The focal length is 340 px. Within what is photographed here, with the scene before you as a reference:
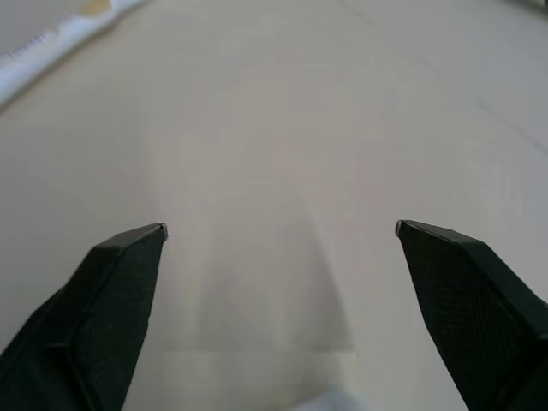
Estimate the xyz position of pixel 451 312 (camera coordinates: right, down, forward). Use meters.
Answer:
(0.040, 0.024, 0.074)

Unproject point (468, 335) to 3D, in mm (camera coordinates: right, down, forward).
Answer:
(41, 27, 68)

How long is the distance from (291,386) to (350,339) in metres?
0.030

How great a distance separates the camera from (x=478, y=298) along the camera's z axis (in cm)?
6.6

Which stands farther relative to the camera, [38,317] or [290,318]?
[290,318]

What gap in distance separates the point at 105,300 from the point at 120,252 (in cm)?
1.1

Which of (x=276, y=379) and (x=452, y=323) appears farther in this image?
(x=276, y=379)

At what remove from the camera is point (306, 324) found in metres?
0.138

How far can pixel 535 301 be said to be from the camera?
0.059 meters

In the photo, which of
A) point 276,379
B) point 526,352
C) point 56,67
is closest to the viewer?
point 526,352

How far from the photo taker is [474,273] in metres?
0.066

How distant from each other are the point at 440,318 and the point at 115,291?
0.073 metres

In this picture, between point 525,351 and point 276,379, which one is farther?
point 276,379

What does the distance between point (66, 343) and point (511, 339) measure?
0.075 meters

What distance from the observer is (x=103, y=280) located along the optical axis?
64mm

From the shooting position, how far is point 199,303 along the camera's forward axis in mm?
133

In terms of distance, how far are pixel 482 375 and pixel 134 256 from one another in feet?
0.250

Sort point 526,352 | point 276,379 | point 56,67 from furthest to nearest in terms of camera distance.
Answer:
point 56,67 → point 276,379 → point 526,352

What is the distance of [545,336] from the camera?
0.175 ft

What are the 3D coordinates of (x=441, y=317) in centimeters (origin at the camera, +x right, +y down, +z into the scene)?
(4.0, 2.6, 7.8)

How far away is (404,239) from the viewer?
0.325 ft

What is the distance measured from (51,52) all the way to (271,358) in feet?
0.718

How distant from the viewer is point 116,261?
6.9cm
